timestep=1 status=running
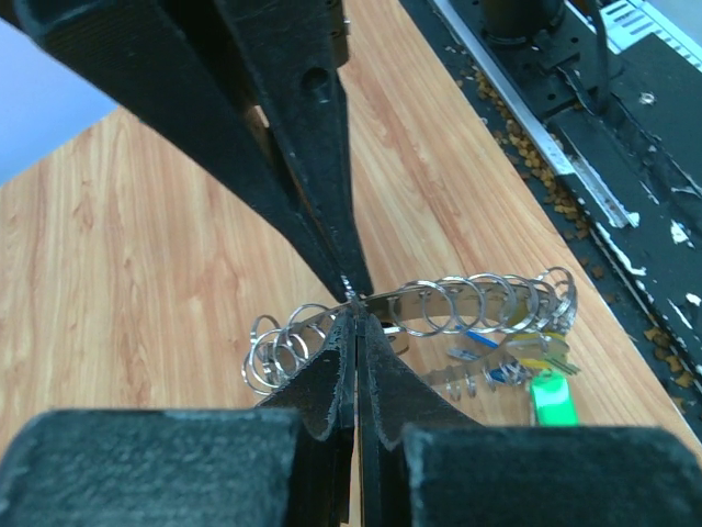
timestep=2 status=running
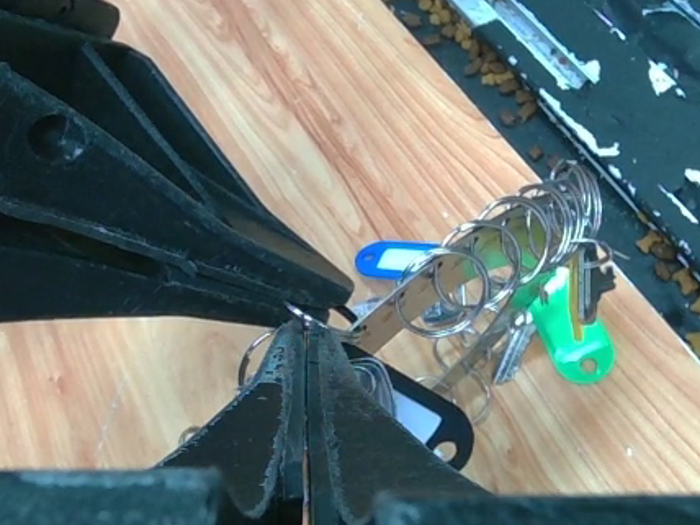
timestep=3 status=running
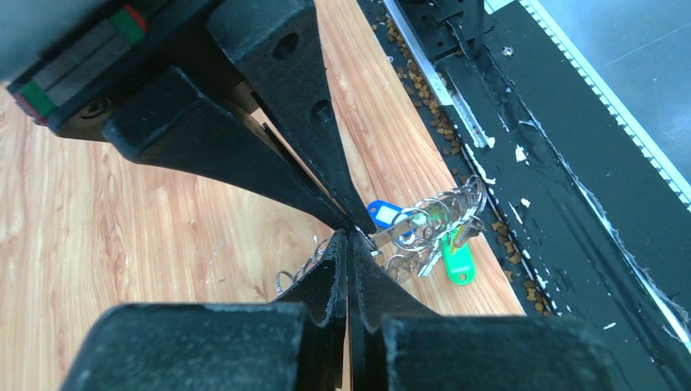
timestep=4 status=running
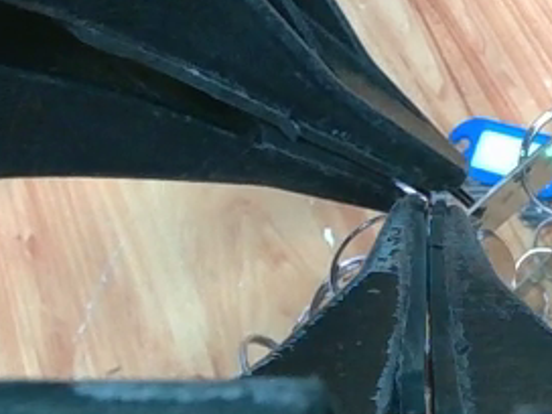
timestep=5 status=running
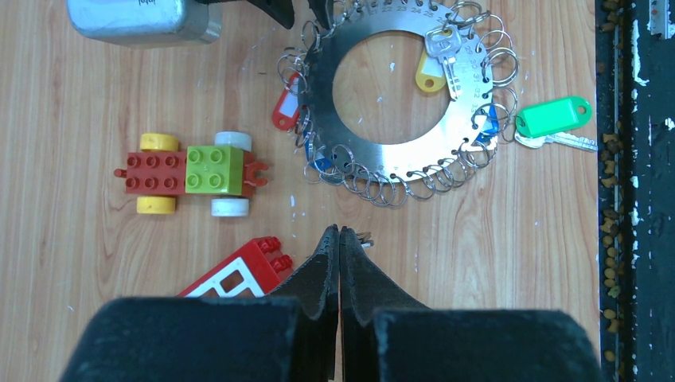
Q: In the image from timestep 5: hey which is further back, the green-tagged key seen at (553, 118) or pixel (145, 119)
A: Pixel (145, 119) lies farther out.
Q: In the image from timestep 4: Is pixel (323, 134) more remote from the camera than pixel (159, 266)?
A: no
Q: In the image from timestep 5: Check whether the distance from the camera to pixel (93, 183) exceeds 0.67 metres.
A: no
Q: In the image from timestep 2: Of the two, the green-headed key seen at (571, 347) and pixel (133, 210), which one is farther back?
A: The green-headed key seen at (571, 347) lies farther out.
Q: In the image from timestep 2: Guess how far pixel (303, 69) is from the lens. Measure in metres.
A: The camera is 0.366 metres from pixel (303, 69).
